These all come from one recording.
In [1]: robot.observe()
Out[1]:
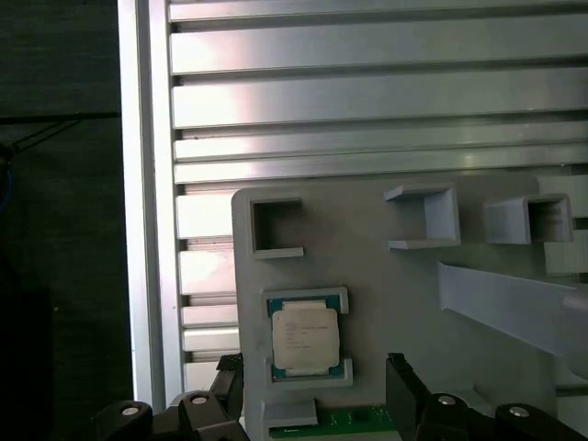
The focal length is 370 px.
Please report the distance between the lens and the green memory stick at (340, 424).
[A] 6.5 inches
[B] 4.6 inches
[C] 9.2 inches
[C] 9.2 inches

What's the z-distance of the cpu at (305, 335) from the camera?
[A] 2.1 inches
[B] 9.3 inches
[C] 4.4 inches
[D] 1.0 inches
[B] 9.3 inches

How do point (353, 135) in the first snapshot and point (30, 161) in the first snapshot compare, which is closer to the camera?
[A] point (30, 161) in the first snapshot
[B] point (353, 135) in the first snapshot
[B] point (353, 135) in the first snapshot

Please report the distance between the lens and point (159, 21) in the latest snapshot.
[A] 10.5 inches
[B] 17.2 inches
[A] 10.5 inches

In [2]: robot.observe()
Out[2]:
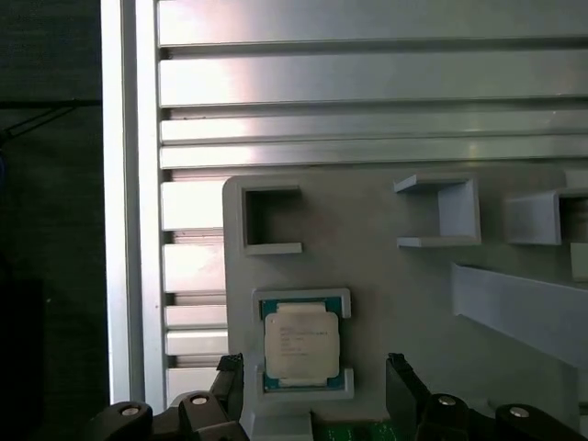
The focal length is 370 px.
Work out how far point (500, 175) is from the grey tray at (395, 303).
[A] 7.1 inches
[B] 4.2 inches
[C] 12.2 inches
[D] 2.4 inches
[B] 4.2 inches

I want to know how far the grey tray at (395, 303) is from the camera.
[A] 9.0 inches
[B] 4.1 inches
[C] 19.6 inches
[A] 9.0 inches

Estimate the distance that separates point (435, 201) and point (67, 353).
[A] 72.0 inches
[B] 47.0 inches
[B] 47.0 inches

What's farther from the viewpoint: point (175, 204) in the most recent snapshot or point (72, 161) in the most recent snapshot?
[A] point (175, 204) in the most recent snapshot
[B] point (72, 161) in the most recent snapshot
[B] point (72, 161) in the most recent snapshot

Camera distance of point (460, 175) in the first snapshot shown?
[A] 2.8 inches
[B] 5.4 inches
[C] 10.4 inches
[C] 10.4 inches

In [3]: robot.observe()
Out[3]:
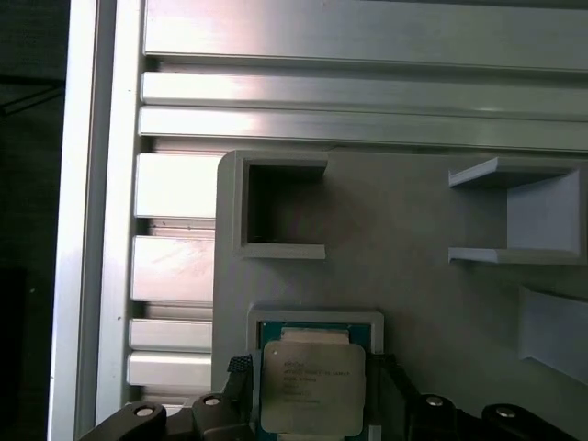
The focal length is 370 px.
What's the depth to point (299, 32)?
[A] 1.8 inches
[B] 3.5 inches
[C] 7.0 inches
[C] 7.0 inches

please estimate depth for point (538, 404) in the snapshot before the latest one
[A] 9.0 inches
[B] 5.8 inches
[A] 9.0 inches

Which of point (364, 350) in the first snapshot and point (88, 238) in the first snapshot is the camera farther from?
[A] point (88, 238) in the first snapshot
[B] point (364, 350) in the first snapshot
[A] point (88, 238) in the first snapshot

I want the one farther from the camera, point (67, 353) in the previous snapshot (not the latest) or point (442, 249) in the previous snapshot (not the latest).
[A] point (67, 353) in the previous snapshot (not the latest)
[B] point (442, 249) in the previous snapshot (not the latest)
[A] point (67, 353) in the previous snapshot (not the latest)

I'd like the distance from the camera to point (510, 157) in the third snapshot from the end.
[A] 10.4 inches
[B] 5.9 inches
[A] 10.4 inches

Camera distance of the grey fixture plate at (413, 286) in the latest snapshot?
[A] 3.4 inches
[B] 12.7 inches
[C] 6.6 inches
[C] 6.6 inches

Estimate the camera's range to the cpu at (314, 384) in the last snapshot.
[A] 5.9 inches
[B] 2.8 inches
[A] 5.9 inches

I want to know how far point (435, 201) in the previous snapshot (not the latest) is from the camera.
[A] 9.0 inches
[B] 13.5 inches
[A] 9.0 inches

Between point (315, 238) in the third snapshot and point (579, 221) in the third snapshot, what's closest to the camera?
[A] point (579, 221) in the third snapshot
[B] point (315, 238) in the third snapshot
[A] point (579, 221) in the third snapshot

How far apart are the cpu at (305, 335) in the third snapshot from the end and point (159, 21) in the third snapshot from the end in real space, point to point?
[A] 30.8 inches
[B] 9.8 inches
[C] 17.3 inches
[B] 9.8 inches

